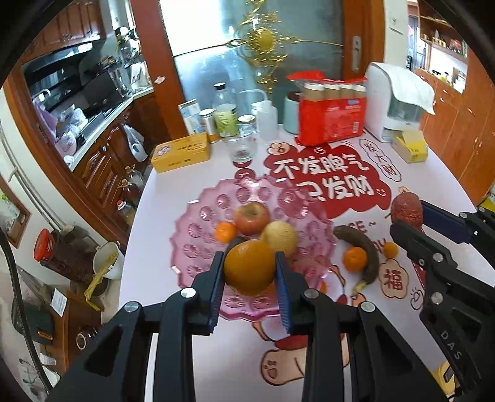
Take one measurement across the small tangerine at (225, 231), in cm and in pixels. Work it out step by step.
Actual size ≈ 4.1 cm
Edge pixels: (218, 240), (232, 223)
Size in pixels = √((232 − 218)² + (240 − 223)²) = 22 px
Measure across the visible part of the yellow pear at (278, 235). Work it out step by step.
Actual size ≈ 6.2 cm
Edge pixels: (267, 225), (295, 250)
Size in pixels = √((295 − 267)² + (250 − 225)²) = 38 px
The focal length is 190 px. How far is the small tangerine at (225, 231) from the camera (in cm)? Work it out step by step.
Distance from the camera = focal length × actual size ÷ size in pixels = 190 × 4.1 ÷ 22 = 35.4 cm
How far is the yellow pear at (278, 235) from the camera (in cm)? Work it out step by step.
Distance from the camera = focal length × actual size ÷ size in pixels = 190 × 6.2 ÷ 38 = 31.0 cm
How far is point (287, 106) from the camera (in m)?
0.538
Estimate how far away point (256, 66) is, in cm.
50.9
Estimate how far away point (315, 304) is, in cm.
7.0
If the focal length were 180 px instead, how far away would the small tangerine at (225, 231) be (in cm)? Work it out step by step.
Distance from the camera = focal length × actual size ÷ size in pixels = 180 × 4.1 ÷ 22 = 33.5 cm
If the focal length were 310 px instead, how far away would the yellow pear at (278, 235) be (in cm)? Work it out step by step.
Distance from the camera = focal length × actual size ÷ size in pixels = 310 × 6.2 ÷ 38 = 50.6 cm
